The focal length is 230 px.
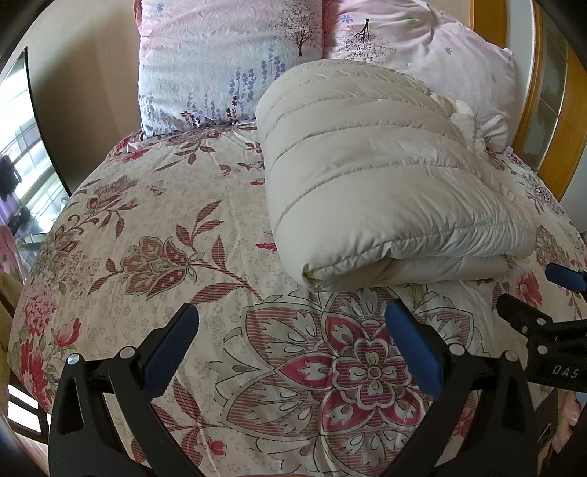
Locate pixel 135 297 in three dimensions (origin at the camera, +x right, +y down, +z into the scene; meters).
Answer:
(-0.135, 0.051, 0.155)

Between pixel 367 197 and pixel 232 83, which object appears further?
pixel 232 83

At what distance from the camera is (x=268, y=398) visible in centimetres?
11.7

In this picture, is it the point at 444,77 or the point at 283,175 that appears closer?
the point at 283,175

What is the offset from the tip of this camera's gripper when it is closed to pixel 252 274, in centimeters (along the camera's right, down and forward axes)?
(-3.1, -0.5, 4.7)

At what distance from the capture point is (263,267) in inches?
7.16

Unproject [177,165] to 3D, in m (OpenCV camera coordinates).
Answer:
(-0.172, -0.108, 0.294)

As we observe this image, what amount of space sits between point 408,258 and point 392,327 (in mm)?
46

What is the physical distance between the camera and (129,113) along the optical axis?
437 mm

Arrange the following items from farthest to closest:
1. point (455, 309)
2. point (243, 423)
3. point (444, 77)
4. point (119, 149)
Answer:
1. point (119, 149)
2. point (444, 77)
3. point (455, 309)
4. point (243, 423)

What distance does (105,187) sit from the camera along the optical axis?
0.903ft

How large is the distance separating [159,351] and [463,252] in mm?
172

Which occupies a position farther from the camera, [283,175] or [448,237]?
[283,175]

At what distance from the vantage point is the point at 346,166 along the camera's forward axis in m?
0.124

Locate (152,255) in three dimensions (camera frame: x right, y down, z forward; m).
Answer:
(-0.133, 0.017, 0.185)

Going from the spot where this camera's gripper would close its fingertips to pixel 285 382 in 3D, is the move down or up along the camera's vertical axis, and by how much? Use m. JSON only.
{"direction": "down", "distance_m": 0.059}

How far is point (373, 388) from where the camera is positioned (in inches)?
4.66

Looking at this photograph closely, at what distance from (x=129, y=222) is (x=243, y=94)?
0.284 m

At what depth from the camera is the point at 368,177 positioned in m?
0.117

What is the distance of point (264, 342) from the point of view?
14.2 cm

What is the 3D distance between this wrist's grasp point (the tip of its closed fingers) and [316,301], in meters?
0.039

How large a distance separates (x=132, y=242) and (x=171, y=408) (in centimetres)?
16.8

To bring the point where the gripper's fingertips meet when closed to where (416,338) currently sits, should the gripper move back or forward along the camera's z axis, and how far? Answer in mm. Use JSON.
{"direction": "back", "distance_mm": 56}

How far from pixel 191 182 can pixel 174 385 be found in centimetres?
23.4

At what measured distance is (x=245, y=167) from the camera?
0.279m

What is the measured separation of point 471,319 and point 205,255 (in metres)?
0.242

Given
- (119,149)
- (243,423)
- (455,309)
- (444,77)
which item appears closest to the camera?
(243,423)
